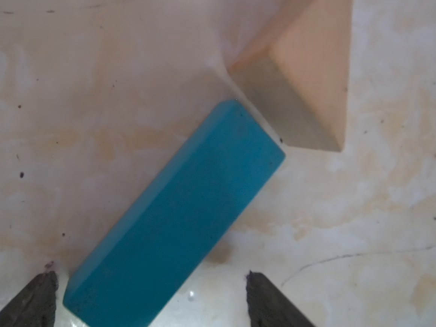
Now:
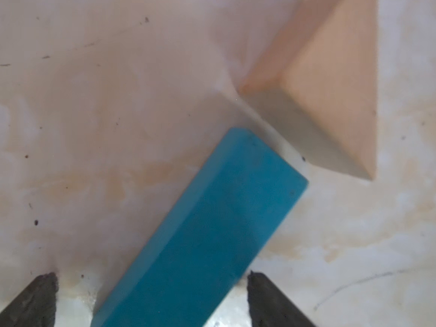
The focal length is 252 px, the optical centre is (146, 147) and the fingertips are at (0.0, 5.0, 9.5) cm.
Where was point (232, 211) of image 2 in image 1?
[217, 174]
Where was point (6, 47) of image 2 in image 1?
out of view
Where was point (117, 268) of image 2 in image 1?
[99, 229]
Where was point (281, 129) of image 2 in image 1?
[263, 109]
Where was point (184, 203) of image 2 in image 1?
[171, 167]
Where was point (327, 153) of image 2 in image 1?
[303, 127]
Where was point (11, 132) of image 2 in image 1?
[6, 81]
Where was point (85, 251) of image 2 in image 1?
[69, 210]
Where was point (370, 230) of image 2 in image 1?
[334, 213]
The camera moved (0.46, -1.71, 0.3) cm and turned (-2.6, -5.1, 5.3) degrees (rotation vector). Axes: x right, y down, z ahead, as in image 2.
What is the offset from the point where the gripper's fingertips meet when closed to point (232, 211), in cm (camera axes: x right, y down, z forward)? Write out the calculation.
In image 1: (217, 174)
Lens distortion: small
Without the rotation = (217, 174) rotated by (2.6, 5.1, -5.3) degrees = (243, 155)
Disparity in y = 155 - 211 = -56 px
Pixels from centre = 155 - 147 = 8 px
Depth = (focal length * move down - pixels from centre * move ahead) / disparity = (252 * (-1.71) - 8 * 0.3) / (-56) = (-430.92 - 2.4) / (-56) = -433.32 / (-56) = 7.7 cm
Right of the camera ≈ 2.7 cm
Down from the camera ≈ 1.8 cm
From the fingertips = (right, down, depth) - fingertips = (2.7, 1.8, 7.7) - (0.0, 5.0, 9.5) = (2.7, -3.2, -1.8) cm
Between the fingers? no
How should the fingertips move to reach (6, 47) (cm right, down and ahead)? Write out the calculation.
In image 1: out of view, so can't triangulate
Depth ≈ 8.6 cm
Right of the camera ≈ -4.8 cm
Down from the camera ≈ -3.2 cm
From the fingertips = (right, down, depth) - fingertips = (-4.8, -3.2, 8.6) - (0.0, 5.0, 9.5) = (-4.8, -8.2, -0.9) cm
Between the fingers? no
